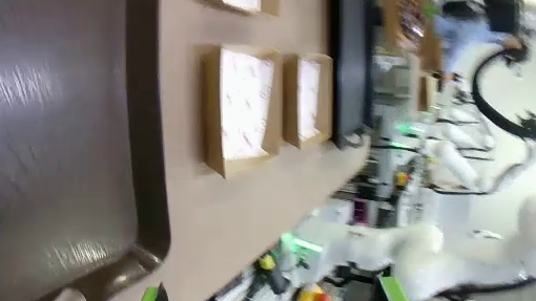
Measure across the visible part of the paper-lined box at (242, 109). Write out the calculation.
True span ≈ 15.5 cm
Opposite edges: (242, 46), (242, 171)
Apparent span = 171 - 46 = 125 px
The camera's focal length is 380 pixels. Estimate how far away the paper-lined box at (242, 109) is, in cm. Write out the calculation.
Depth = focal length × true span / apparent span = 380 × 15.5 / 125 = 47.1 cm
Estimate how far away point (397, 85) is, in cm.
268.6
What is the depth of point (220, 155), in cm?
41.8
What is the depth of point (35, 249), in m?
0.24
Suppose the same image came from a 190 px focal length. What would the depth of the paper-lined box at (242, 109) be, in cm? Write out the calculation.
Depth = focal length × true span / apparent span = 190 × 15.5 / 125 = 23.6 cm
